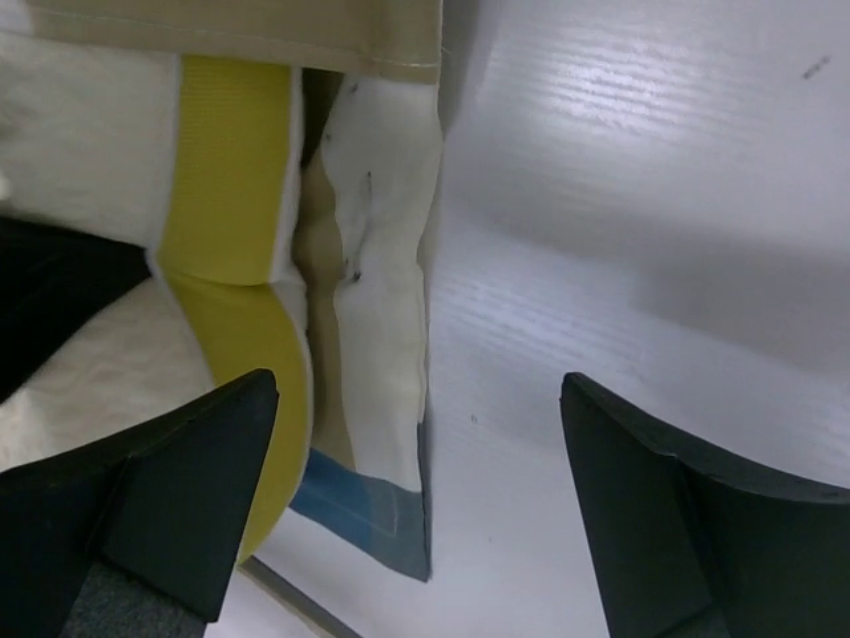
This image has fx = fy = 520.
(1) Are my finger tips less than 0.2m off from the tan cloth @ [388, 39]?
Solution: Yes.
